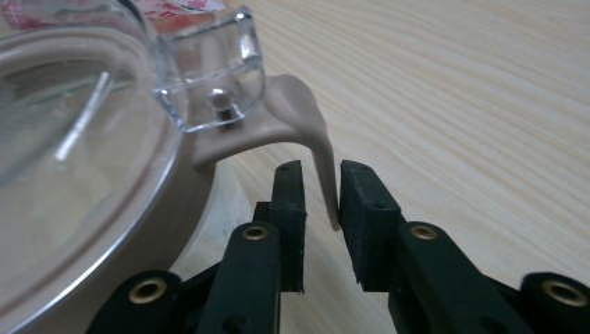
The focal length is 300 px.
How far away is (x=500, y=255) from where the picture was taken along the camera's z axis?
127 mm

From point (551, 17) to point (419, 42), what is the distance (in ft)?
0.301

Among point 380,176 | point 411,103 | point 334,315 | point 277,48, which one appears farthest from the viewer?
point 277,48

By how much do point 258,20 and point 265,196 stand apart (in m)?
0.158

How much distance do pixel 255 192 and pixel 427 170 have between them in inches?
3.45

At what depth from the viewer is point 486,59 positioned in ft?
0.625

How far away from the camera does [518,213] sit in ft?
0.445

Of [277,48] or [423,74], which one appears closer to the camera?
[423,74]

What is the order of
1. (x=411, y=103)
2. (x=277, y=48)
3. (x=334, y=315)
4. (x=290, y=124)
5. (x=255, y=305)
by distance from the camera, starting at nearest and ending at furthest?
(x=255, y=305) → (x=290, y=124) → (x=334, y=315) → (x=411, y=103) → (x=277, y=48)

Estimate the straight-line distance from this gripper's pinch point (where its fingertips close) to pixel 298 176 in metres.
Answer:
0.019

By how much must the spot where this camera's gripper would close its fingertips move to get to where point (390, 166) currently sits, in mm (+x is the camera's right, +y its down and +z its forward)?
(40, -7, 43)

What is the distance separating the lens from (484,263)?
12.6 centimetres

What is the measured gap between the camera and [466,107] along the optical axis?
0.171 m

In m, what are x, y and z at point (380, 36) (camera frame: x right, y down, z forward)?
(0.061, -0.092, 0.213)

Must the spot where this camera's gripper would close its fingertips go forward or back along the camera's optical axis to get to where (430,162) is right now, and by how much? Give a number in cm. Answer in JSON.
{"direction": "forward", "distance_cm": 4.2}

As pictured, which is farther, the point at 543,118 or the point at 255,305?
the point at 543,118

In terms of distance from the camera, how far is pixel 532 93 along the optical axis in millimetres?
172

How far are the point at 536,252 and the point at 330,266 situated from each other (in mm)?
86

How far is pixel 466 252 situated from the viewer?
12.9 centimetres

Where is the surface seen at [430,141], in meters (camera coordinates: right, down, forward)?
(0.073, -0.014, 0.161)

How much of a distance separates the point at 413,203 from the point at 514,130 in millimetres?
73

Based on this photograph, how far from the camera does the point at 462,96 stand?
0.576 feet

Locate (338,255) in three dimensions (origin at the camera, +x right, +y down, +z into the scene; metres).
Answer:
(0.020, 0.039, 0.134)

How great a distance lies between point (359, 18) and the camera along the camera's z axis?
227 millimetres

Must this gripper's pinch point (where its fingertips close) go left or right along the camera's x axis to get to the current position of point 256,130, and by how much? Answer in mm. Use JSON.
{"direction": "left", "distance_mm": 18}

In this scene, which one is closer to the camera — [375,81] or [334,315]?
[334,315]

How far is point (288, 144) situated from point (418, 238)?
4.38 inches
